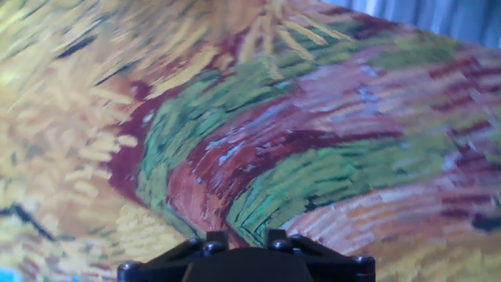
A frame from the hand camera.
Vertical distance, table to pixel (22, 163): 0.0 centimetres
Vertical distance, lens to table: 41.6 centimetres
